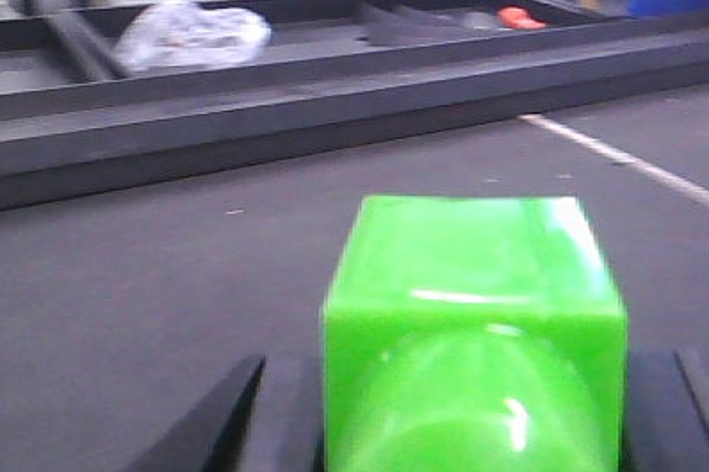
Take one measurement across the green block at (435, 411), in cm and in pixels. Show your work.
Physical size ≈ 3.4 cm
Opposite edges: (325, 411), (624, 411)
Size in the image = 624 - 325 = 299 px
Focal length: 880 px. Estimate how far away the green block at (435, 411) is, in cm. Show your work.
Depth = focal length * physical size / size in the image = 880 * 3.4 / 299 = 10.0 cm
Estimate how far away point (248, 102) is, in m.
1.236
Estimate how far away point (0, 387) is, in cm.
66.1
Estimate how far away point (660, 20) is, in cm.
185.6
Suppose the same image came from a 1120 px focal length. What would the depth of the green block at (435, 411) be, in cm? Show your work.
Depth = focal length * physical size / size in the image = 1120 * 3.4 / 299 = 12.7 cm
